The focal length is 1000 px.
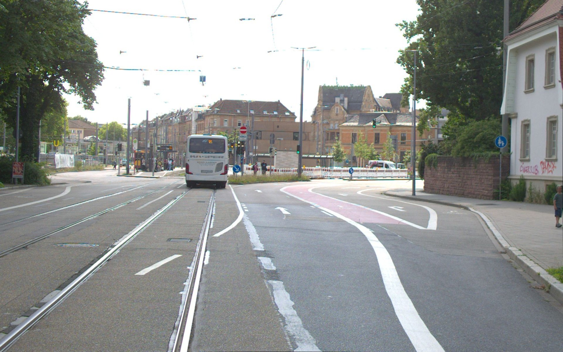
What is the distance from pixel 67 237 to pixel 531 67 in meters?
34.9

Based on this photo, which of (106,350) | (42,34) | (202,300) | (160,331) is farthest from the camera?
(42,34)

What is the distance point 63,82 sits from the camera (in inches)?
2457

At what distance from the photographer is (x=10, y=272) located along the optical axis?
13.2 m

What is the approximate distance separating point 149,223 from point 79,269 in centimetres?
991

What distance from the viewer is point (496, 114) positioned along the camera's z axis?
193 feet

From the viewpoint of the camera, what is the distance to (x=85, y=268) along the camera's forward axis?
551 inches

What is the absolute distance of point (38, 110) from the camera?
198 feet

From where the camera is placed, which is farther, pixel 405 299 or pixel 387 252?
pixel 387 252

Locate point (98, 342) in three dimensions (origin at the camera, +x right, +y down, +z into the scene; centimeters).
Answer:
(-152, 142, 843)

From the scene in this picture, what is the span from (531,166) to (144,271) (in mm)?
37735

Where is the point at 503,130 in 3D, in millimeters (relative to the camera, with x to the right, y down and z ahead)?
(12286, -2268, 55248)

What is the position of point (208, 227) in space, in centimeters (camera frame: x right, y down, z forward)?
(-162, 125, 2303)

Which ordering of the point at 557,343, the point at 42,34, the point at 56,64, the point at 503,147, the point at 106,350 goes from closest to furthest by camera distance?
the point at 106,350, the point at 557,343, the point at 42,34, the point at 56,64, the point at 503,147

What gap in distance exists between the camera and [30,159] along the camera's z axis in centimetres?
5673

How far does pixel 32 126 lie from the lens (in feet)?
198

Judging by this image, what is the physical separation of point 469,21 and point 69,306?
53.6 meters

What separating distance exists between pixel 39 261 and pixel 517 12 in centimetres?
4257

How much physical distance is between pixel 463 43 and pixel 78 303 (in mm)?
52574

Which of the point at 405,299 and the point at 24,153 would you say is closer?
the point at 405,299

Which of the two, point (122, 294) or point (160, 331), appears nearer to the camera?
point (160, 331)

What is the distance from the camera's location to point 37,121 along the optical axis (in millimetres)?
60435

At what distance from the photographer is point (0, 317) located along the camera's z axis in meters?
9.60
